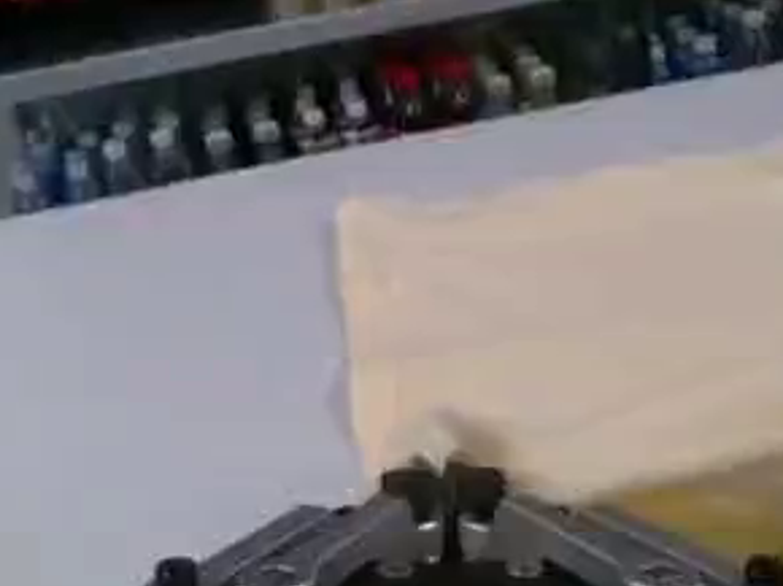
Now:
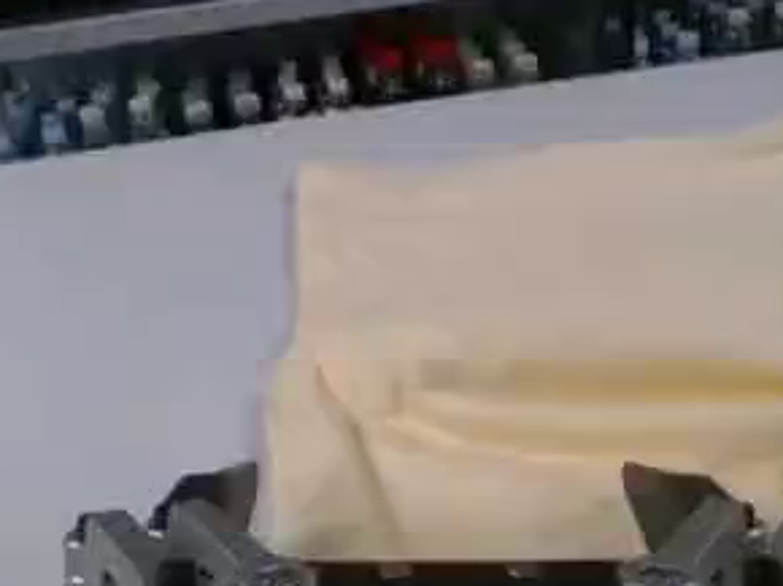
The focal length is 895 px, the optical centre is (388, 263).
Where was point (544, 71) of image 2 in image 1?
[560, 84]
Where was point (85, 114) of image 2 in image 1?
[108, 150]
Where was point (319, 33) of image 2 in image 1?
[335, 56]
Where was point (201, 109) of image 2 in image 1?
[221, 138]
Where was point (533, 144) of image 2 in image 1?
[567, 168]
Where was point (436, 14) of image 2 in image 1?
[451, 32]
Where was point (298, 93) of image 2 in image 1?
[316, 118]
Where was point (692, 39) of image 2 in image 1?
[708, 43]
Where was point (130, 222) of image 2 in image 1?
[171, 267]
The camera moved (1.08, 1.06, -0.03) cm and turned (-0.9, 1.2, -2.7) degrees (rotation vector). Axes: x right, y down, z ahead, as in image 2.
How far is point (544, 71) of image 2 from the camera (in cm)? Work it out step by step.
Match in image 1: (560, 84)
Lens distortion: small
With the camera's turn undone = (560, 84) rotated by (0.9, -1.2, 2.7) degrees = (550, 78)
Disparity in y = 78 − 71 = 7 px, too small to triangulate
Estimated depth ≈ 143.1 cm
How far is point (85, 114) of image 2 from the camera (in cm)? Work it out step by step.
Match in image 1: (108, 150)
Lens distortion: small
With the camera's turn undone = (108, 150) rotated by (0.9, -1.2, 2.7) degrees = (93, 121)
Disparity in x = 93 − 85 = 8 px, too small to triangulate
Estimated depth ≈ 129.7 cm
